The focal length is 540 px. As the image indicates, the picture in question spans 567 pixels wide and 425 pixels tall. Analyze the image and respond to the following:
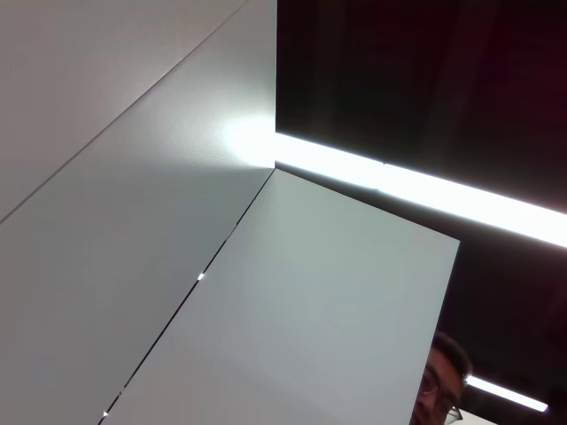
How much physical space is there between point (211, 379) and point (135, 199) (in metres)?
0.319

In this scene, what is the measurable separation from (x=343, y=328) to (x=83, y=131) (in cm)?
52.8

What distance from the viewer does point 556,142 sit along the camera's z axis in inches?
77.12

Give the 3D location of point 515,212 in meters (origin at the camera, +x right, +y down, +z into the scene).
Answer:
(0.780, -0.008, 1.783)

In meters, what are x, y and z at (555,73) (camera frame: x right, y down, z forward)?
(0.919, -0.468, 1.796)

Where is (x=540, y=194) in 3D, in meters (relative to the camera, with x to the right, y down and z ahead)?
(1.032, -0.079, 2.132)

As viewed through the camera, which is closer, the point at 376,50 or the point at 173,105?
the point at 173,105

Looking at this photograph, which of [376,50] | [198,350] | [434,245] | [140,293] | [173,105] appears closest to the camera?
[173,105]

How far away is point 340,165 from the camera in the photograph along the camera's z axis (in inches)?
74.02

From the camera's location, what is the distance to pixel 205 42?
0.667 meters

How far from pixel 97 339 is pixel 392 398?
1.432 ft

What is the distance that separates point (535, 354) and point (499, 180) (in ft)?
3.479

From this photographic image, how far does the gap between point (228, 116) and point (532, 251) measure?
186.9 centimetres

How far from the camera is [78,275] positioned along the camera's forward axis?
0.597m

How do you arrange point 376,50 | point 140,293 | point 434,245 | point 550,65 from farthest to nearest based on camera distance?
point 376,50 → point 550,65 → point 434,245 → point 140,293

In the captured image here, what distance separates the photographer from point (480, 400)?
289.9 centimetres

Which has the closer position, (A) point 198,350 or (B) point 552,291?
(A) point 198,350

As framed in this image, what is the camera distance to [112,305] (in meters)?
0.686

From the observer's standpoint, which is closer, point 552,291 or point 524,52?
point 524,52

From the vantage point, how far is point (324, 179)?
1.950 meters

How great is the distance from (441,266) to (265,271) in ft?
1.012

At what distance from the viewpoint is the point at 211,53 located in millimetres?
687

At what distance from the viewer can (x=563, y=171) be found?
2.023 m
